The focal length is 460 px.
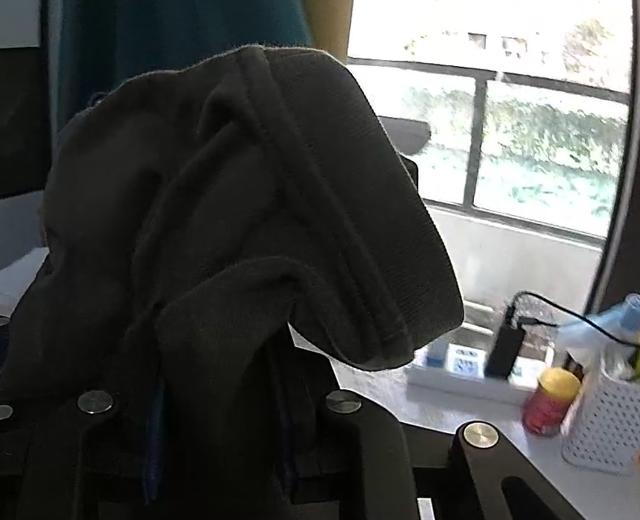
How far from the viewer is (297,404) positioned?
83 millimetres

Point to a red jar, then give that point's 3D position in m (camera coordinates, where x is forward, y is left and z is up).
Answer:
(550, 398), at (0.444, -0.260, -0.157)

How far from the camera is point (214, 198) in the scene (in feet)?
0.326

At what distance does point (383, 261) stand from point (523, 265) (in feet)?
6.700

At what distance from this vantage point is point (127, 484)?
0.062 m

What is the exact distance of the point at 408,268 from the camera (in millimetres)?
104

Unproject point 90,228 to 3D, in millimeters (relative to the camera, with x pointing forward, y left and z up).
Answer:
(106, 58, 7)

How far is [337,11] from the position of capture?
0.487m

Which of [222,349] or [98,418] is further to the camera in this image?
[222,349]

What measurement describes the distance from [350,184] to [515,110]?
2006 mm

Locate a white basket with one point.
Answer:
(606, 420)

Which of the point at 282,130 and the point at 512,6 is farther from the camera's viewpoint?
the point at 512,6

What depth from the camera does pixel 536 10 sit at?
165.7 cm

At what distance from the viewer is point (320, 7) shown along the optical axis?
476 millimetres

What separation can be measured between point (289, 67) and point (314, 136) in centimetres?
1.7

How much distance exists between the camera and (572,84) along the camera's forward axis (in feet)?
5.475

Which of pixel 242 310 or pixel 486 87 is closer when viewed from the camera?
pixel 242 310

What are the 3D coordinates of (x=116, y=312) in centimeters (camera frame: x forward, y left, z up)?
(10.7, 5.0, -1.4)

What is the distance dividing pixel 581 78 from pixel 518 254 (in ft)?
2.688

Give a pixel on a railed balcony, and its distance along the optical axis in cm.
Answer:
(555, 153), 179.8 cm
